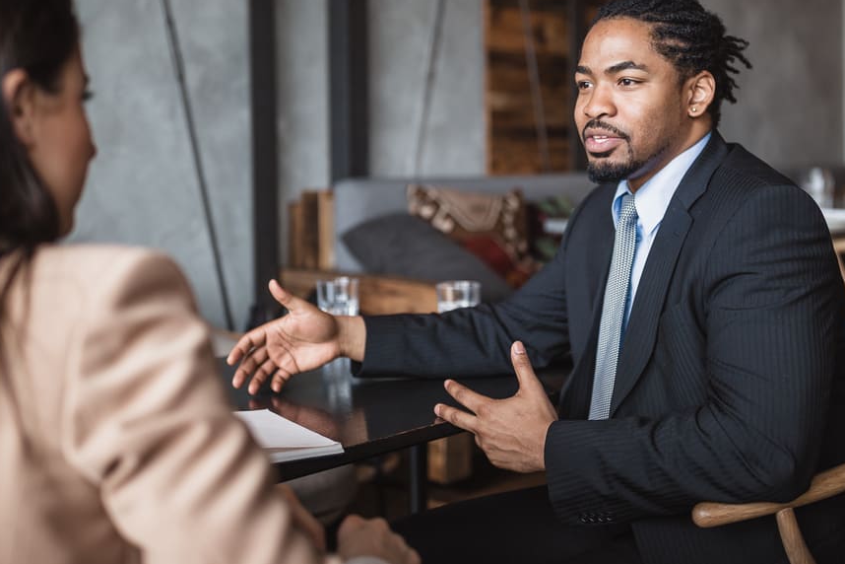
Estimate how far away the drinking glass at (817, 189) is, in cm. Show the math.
Edges: (819, 166), (820, 207)
Actual size ~ 18.9 cm
Size in the image = sqrt((820 - 819)**2 + (207 - 166)**2) = 41 px
Focal length ~ 970 px
Distance = focal length * actual size / size in the image = 970 * 18.9 / 41 = 447.1 cm
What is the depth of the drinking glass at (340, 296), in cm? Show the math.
Edges: (316, 296), (359, 296)
Actual size ~ 8.4 cm
Size in the image = 359 - 316 = 43 px
Distance = focal length * actual size / size in the image = 970 * 8.4 / 43 = 189.5 cm
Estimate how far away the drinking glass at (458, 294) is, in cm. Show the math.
Edges: (436, 296), (481, 296)
Actual size ~ 9.4 cm
Size in the image = 481 - 436 = 45 px
Distance = focal length * actual size / size in the image = 970 * 9.4 / 45 = 202.6 cm
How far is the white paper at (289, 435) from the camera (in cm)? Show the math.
Edges: (234, 412), (329, 455)
Actual size ~ 13.6 cm
Size in the image = sqrt((329 - 234)**2 + (455 - 412)**2) = 104 px
Distance = focal length * actual size / size in the image = 970 * 13.6 / 104 = 126.8 cm
